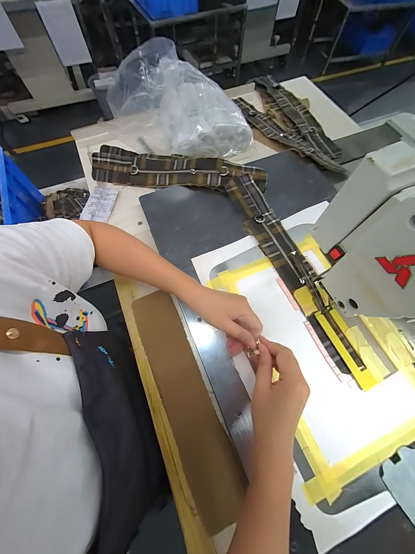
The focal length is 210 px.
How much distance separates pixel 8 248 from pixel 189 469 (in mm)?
388

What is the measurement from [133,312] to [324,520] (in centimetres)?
42.1

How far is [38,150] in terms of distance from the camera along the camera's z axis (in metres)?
1.643

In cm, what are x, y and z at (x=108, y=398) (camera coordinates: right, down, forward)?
(-12.1, 14.9, 25.4)

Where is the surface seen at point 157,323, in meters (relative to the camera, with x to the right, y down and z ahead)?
(-0.098, 0.092, 0.408)

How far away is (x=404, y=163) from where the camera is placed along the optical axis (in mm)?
193

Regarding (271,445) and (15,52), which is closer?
(271,445)

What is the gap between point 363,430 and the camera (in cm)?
31.7

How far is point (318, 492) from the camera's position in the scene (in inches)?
11.27

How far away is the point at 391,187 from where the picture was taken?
0.193 m

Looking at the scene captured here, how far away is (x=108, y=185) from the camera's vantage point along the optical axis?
0.543 metres

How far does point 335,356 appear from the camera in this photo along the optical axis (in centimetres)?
35.9

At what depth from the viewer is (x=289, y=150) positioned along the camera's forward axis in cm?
56.7

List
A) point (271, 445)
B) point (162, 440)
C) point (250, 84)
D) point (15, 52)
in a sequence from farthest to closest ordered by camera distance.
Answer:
point (15, 52) > point (250, 84) > point (162, 440) > point (271, 445)

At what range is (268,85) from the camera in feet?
2.263

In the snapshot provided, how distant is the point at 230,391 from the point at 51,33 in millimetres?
2266

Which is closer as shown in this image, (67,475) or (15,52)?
(67,475)

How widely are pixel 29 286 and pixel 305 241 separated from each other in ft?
1.568

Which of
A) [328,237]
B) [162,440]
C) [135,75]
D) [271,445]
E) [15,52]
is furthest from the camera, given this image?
[15,52]

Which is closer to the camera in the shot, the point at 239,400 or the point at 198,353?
the point at 239,400

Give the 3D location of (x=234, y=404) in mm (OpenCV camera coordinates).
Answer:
(43, 207, 337)

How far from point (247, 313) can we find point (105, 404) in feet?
0.706

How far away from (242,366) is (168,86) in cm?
63.6
